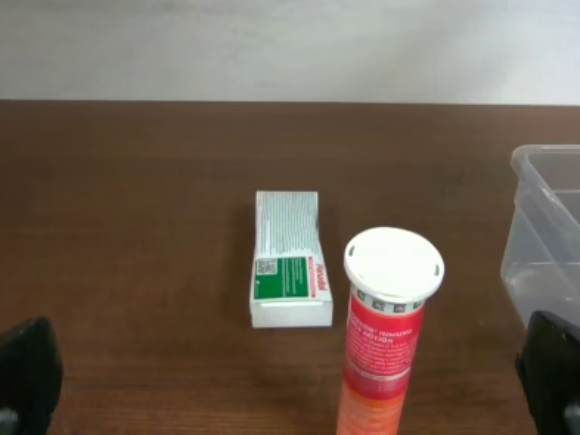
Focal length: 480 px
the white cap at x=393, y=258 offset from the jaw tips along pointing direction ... 0.063 meters
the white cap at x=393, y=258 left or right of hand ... right
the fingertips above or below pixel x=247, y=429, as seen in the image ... above
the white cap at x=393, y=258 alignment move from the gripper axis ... 0.034 meters to the right / 0.027 meters down
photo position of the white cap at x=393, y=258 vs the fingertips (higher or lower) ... higher
